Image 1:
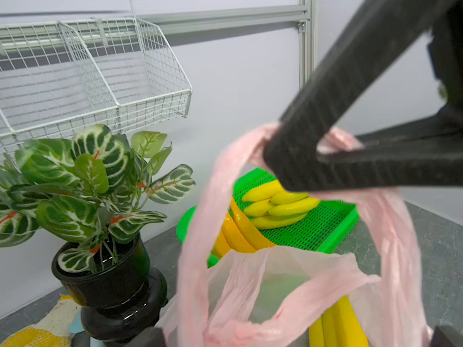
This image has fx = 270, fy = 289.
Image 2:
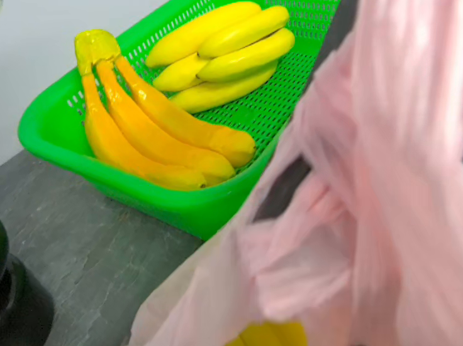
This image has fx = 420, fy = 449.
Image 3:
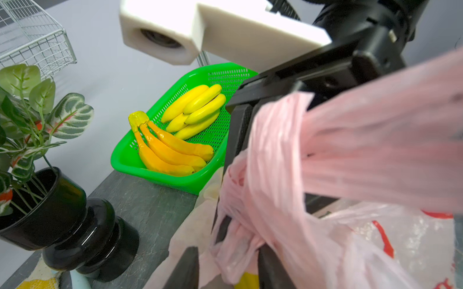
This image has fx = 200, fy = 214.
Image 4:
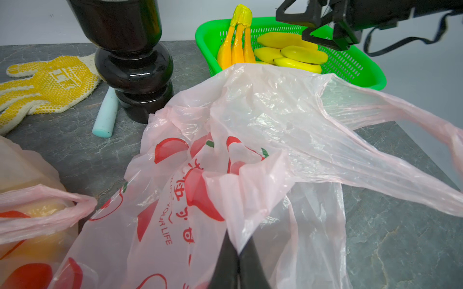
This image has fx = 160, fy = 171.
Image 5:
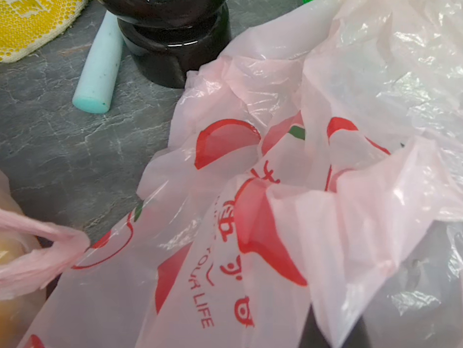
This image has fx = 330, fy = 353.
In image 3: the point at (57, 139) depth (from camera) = 10.7 inches
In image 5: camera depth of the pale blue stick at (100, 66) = 12.2 inches
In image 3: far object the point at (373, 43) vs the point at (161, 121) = the point at (161, 121)
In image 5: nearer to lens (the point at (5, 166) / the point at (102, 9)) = the point at (5, 166)
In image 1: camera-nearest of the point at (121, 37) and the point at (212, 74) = the point at (121, 37)
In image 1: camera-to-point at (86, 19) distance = 19.3 inches
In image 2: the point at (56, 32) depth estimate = 22.5 inches
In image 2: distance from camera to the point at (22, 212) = 18.5 inches
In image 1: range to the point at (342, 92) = 2.4 inches
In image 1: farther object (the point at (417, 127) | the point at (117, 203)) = the point at (117, 203)
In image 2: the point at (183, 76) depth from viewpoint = 18.7 inches
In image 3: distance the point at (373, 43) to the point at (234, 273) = 4.3 inches
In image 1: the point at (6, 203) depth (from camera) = 11.8 inches
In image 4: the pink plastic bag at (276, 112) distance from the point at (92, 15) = 7.9 inches
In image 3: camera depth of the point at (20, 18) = 14.0 inches
